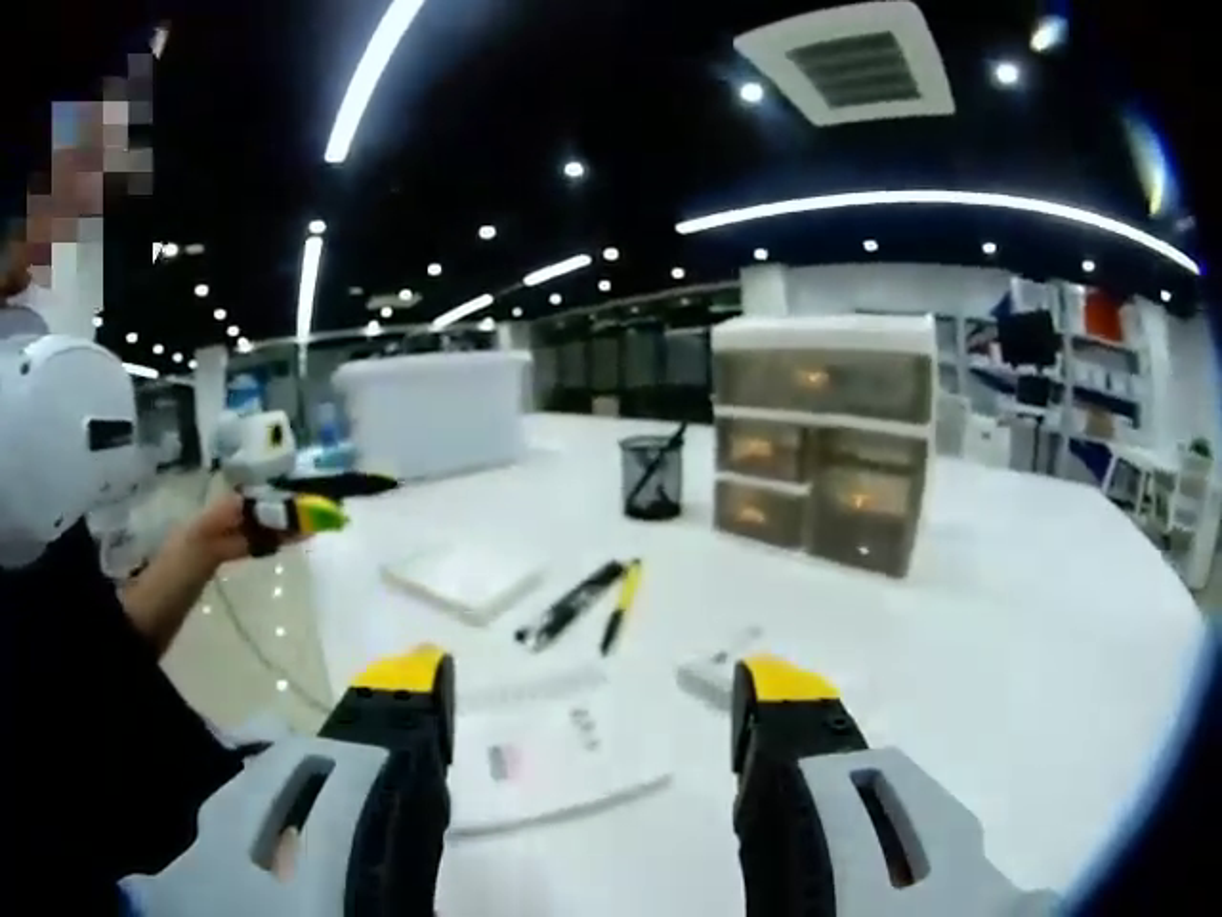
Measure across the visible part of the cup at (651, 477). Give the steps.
True size ≈ 7.2 cm
Endpoints: (623, 477), (680, 477)
Apparent size = 680 - 623 = 57 px
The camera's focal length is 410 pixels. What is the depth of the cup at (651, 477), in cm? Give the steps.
Depth = focal length * true size / apparent size = 410 * 7.2 / 57 = 51.8 cm
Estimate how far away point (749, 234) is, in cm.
409.0
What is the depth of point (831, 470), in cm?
32.5
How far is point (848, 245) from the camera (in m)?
3.748
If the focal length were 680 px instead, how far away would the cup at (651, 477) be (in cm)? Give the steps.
Depth = focal length * true size / apparent size = 680 * 7.2 / 57 = 85.9 cm
